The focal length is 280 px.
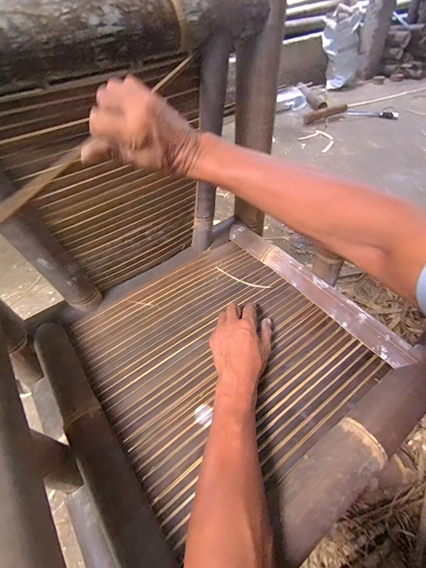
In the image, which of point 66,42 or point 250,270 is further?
point 250,270

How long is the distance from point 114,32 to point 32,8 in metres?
0.08

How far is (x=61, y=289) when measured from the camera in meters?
0.47

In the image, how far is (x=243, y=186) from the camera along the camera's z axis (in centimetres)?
32.3

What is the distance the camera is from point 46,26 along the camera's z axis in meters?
0.28

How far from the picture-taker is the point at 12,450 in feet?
0.89

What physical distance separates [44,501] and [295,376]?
0.35 metres

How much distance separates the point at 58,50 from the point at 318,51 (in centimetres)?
227.4

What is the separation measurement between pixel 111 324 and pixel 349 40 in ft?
7.97

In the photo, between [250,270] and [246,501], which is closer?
[246,501]

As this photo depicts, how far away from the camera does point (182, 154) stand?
0.33 meters

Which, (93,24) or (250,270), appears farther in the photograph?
(250,270)

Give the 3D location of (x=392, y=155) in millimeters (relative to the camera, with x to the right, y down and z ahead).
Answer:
(926, -659, 1450)

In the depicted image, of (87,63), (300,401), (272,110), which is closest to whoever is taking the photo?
(87,63)

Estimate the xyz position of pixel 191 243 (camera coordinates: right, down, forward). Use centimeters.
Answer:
(-4.7, -8.9, 62.2)

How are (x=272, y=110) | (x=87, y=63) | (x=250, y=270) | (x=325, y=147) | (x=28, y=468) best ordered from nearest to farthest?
(x=28, y=468)
(x=87, y=63)
(x=272, y=110)
(x=250, y=270)
(x=325, y=147)

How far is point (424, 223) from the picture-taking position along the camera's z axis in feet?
0.78

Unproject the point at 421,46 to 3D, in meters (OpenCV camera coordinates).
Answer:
(1.442, -1.648, 1.952)

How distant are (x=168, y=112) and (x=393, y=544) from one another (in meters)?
0.80

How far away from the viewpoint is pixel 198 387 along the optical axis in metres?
0.44

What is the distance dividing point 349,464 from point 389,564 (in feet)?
1.14

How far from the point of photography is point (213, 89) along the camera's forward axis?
1.403 ft

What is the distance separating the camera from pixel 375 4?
69.22 inches
